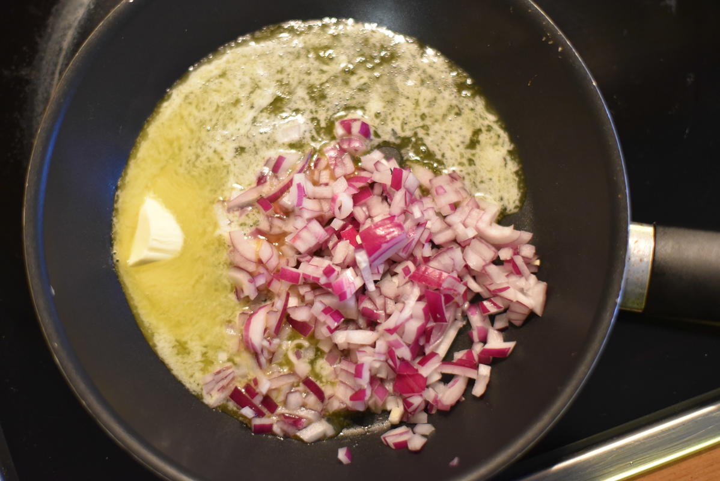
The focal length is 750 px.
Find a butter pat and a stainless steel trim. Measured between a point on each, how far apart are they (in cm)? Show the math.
Butter pat: pixel (155, 235), depth: about 34.0 cm
Stainless steel trim: pixel (638, 266), depth: about 32.6 cm
Offset in the image plane: about 21.3 cm
Depth offset = 34.0 - 32.6 = 1.4 cm
Distance = sqrt(offset in the image plane^2 + depth offset^2) = sqrt(21.3^2 + 1.4^2) = 21.3 cm
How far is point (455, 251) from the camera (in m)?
0.337
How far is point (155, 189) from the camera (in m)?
0.353
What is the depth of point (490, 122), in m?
0.361
